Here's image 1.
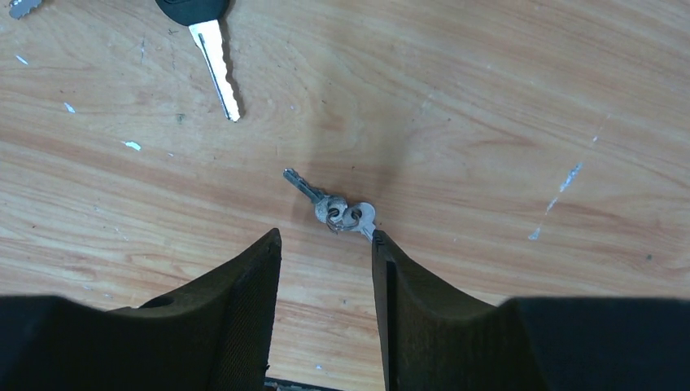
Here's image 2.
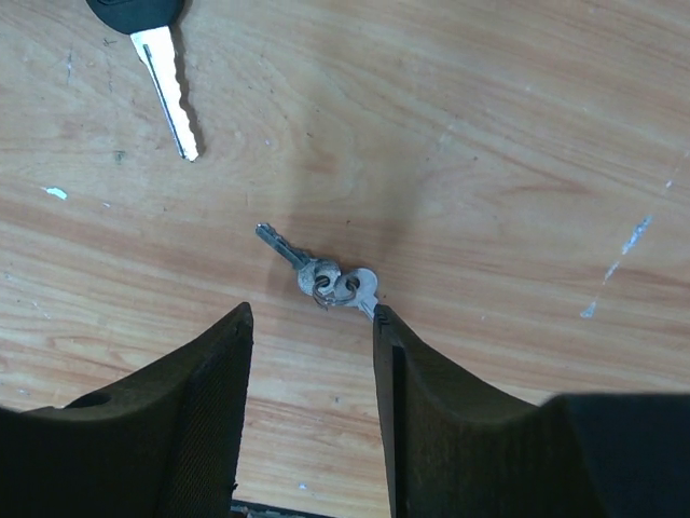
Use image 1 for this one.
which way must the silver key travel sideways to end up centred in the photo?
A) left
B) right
B
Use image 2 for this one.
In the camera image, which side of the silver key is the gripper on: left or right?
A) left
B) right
B
